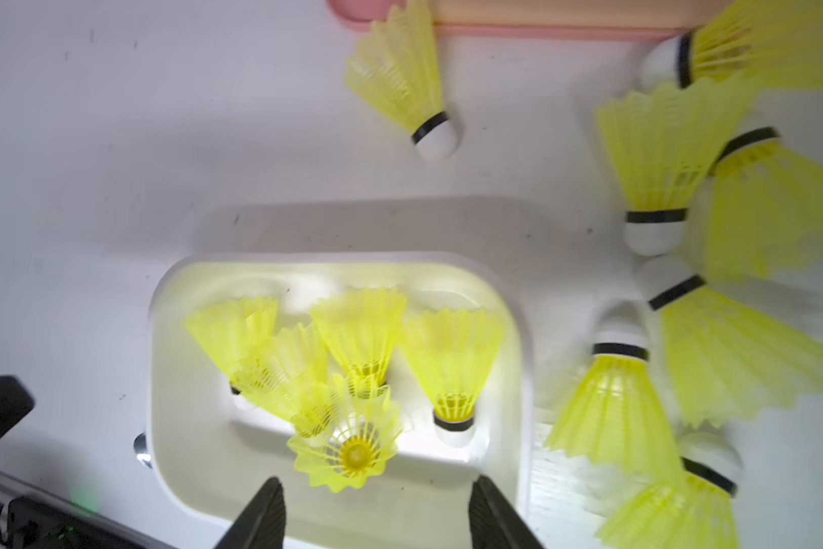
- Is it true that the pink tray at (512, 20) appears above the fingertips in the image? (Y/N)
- Y.
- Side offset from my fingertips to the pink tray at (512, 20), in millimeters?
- Right: 84 millimeters.
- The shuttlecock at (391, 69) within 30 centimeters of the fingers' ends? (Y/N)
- Y.
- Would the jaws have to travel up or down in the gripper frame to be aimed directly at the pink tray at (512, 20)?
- Up.
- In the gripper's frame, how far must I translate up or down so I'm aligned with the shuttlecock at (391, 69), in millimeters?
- Up: 113 millimeters.
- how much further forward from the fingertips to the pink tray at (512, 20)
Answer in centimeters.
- 19.7 centimeters.
